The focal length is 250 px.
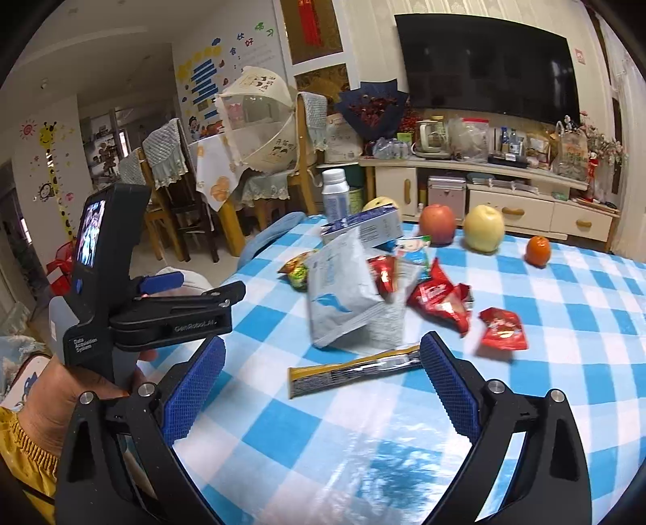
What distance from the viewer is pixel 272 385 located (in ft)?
0.761

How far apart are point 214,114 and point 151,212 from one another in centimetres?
117.4

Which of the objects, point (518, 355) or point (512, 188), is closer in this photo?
point (518, 355)

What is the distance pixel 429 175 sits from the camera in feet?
4.210

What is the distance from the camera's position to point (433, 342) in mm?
99

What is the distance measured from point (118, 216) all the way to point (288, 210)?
1.937 m

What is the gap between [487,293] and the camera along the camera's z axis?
290mm

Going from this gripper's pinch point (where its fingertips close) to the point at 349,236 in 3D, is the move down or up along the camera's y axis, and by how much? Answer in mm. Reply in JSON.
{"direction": "up", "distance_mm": 75}

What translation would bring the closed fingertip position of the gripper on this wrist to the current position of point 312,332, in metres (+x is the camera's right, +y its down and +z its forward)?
(-0.016, 0.042, 0.163)

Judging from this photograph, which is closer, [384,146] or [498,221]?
[498,221]

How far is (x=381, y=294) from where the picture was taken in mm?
271

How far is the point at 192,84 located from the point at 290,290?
9.148 feet

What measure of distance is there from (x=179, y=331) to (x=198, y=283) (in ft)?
1.054

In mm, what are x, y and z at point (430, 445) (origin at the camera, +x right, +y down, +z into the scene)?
(87, 147, 152)

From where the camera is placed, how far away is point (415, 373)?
0.219 meters

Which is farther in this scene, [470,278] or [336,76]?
[336,76]

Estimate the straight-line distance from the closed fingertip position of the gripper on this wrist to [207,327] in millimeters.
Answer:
78

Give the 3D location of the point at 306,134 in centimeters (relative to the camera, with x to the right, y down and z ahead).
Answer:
(-10.5, -75.9, 128.1)

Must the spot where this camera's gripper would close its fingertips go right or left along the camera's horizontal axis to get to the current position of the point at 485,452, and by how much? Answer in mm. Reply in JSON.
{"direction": "right", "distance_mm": 39}

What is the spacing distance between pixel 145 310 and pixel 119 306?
0.74 inches

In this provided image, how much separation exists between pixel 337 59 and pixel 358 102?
1.404ft

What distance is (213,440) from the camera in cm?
17.6

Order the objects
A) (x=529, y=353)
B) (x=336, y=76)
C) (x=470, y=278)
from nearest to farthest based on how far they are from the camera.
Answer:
(x=529, y=353) < (x=470, y=278) < (x=336, y=76)

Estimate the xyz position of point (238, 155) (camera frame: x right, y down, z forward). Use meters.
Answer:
(-0.463, -0.600, 1.187)

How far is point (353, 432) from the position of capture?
0.584 ft

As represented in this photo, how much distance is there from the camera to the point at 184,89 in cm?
187.7

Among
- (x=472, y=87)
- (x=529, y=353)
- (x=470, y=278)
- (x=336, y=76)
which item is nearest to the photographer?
(x=529, y=353)
